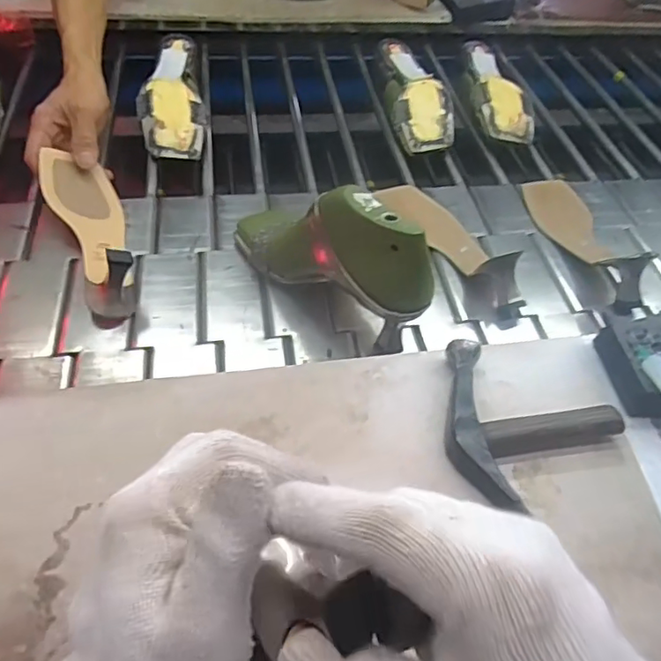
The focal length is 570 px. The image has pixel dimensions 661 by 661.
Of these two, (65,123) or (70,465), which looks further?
(65,123)

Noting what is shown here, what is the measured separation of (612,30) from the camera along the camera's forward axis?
1.046m

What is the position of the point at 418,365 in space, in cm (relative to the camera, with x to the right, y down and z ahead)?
(7.2, 2.8, 46.4)

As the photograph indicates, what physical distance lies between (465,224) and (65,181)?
458mm

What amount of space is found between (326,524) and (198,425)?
23.5 centimetres

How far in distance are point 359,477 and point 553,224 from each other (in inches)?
17.31

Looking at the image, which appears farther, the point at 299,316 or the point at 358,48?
the point at 358,48

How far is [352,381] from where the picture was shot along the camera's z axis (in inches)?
17.78

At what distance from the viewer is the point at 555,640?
176 millimetres

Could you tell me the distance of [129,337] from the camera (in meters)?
0.533

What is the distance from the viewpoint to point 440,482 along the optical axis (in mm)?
394

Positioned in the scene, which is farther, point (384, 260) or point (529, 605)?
point (384, 260)

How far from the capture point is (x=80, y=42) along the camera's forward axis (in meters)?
0.675

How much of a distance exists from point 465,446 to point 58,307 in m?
0.402

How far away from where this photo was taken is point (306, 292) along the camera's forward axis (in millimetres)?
585

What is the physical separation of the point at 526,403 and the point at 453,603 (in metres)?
0.294

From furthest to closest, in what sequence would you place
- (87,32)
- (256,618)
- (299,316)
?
(87,32)
(299,316)
(256,618)

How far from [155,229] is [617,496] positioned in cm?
51.2

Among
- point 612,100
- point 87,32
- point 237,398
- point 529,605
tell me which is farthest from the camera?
point 612,100

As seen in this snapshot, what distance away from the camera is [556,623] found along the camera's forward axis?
0.179 m

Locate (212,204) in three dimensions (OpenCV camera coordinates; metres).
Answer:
(-0.137, -0.148, 0.666)

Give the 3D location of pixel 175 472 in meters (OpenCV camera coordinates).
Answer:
(-0.065, 0.060, 0.241)

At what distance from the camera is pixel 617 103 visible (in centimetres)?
93.6
